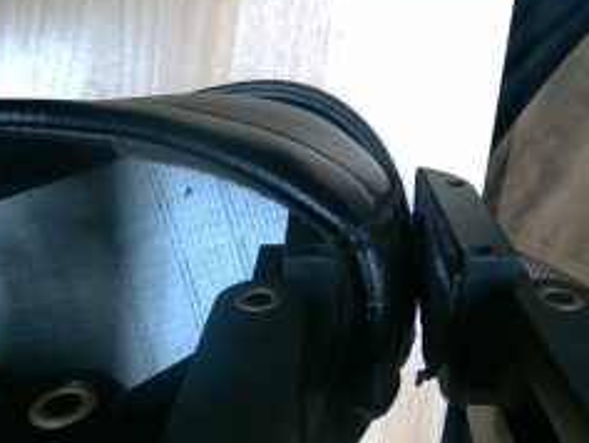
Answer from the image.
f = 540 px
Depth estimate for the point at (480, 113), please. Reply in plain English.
Somewhere near 6.4 in.
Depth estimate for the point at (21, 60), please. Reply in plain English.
Somewhere near 6.3 in.
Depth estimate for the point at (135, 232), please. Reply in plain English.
Somewhere near 5.8 in.
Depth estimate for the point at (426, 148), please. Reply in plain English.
Somewhere near 6.5 in.
